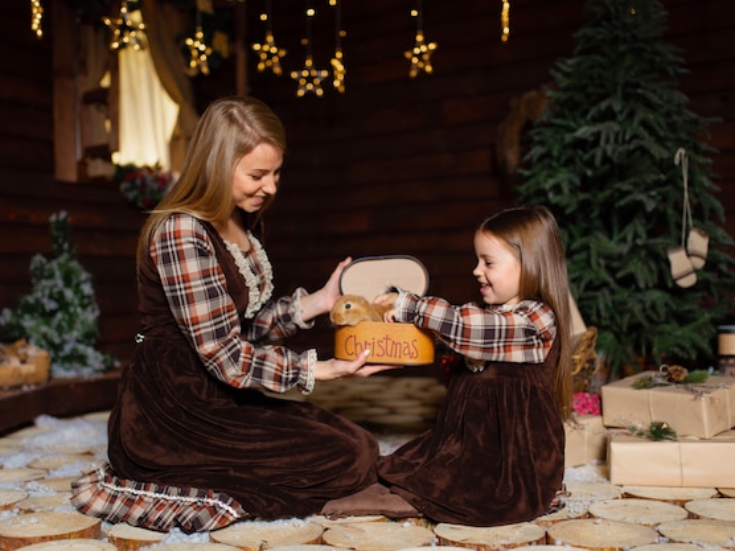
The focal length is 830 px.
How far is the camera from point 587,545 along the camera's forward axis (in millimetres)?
2051

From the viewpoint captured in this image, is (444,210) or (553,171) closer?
(553,171)

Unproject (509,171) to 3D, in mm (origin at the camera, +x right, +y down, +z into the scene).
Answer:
(897, -659, 5218)

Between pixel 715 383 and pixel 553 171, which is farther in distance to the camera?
pixel 553 171

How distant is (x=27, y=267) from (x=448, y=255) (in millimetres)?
2768

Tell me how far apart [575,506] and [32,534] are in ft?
4.92

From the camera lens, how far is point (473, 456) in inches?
92.4

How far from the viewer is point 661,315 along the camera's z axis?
3678mm

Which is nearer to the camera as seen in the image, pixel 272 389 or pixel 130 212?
pixel 272 389

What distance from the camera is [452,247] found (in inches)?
227

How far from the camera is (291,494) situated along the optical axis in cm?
229

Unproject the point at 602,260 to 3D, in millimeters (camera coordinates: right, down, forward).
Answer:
(1074, -67, 3783)

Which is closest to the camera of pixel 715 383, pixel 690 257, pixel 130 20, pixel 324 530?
pixel 324 530

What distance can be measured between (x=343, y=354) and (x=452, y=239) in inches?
136

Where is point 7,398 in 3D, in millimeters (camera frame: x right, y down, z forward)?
(-1661, 567, 3803)

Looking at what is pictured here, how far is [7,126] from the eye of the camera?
5.04 metres

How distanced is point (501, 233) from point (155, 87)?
4295mm

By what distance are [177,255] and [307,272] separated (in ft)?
13.8

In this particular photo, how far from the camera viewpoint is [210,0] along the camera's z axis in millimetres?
5950

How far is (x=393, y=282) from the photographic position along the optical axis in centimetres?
265

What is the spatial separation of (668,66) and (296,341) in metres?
3.32

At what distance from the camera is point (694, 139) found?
3941mm

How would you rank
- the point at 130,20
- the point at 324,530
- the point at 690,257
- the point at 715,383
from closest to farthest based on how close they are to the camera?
1. the point at 324,530
2. the point at 715,383
3. the point at 690,257
4. the point at 130,20
